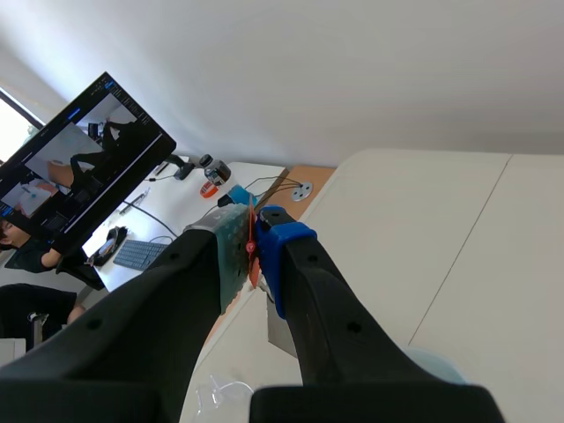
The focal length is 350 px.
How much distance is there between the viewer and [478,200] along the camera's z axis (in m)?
0.42

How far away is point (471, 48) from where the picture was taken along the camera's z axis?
1.672ft

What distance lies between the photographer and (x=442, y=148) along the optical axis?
702 millimetres

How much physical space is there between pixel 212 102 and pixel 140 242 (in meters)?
0.64

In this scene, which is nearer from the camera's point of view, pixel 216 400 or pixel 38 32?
pixel 216 400

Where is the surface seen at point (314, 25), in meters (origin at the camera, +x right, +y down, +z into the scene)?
(0.052, -0.353, 0.658)

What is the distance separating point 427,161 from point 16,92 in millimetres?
3089

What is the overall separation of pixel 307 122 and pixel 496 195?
59.2cm

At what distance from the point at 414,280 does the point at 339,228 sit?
151 millimetres

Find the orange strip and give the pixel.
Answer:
(254,270)

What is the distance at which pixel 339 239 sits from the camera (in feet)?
1.69

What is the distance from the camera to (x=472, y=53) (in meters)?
0.51

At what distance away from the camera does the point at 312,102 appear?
0.84m

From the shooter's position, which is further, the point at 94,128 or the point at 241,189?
the point at 94,128

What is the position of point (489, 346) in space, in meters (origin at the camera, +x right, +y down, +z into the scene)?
(0.190, 0.129, 0.321)

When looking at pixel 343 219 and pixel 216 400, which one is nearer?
pixel 216 400

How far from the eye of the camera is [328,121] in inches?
34.10

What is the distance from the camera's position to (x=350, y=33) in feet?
2.04
